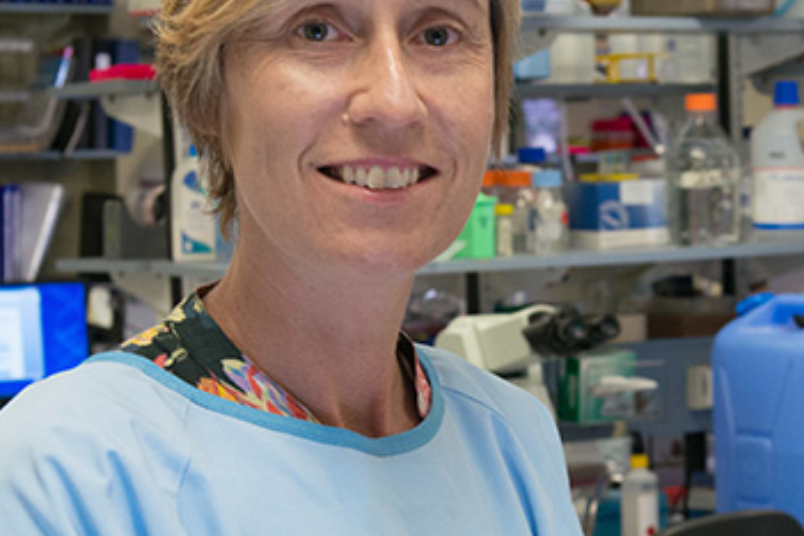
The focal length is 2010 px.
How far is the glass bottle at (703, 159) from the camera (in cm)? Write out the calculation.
Opposite edges: (699, 92), (708, 244)
True size ≈ 28.6 cm
Apparent size = √((708 - 699)² + (244 - 92)²) = 152 px
Depth = focal length × true size / apparent size = 2010 × 28.6 / 152 = 378.2 cm
